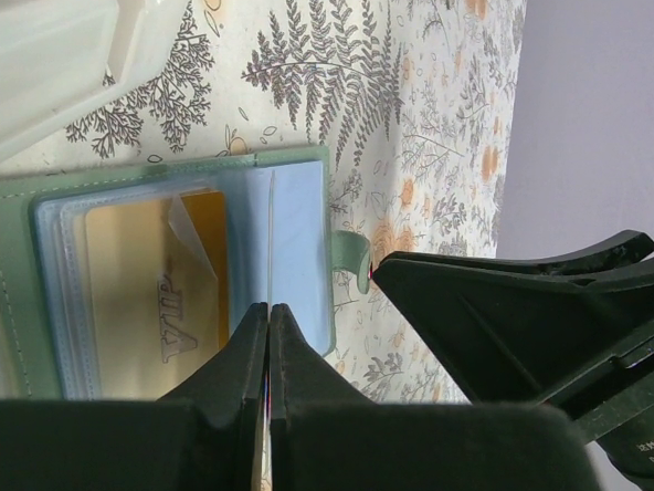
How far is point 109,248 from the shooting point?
0.409 ft

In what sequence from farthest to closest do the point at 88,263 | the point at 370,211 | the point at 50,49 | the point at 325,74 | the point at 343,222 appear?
1. the point at 370,211
2. the point at 343,222
3. the point at 325,74
4. the point at 88,263
5. the point at 50,49

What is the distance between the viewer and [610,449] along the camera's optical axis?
0.209 metres

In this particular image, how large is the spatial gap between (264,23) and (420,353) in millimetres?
299

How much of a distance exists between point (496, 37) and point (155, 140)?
1.560 ft

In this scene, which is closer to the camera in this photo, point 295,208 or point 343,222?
point 295,208

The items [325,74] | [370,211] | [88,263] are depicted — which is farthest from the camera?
[370,211]

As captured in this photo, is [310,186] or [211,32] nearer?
[211,32]

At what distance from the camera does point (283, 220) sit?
7.45 inches

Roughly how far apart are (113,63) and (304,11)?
13.8cm

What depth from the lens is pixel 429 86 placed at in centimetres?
35.5

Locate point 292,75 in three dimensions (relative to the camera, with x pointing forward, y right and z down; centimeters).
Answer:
(20.5, -1.6, -7.3)

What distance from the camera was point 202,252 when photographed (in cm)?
15.5

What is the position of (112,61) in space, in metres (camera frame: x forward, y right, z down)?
(0.090, -0.042, -0.036)

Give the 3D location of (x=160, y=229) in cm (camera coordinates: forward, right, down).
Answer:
(13.9, -5.0, -0.5)

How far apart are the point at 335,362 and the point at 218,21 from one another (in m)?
0.183

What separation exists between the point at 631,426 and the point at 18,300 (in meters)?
0.221

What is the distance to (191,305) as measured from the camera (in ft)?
0.503

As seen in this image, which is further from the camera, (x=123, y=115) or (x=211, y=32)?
(x=211, y=32)

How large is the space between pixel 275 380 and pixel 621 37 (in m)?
0.714

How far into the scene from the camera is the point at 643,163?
60.8 centimetres

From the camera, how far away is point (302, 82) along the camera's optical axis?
0.212m

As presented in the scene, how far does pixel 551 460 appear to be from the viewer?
0.108 feet
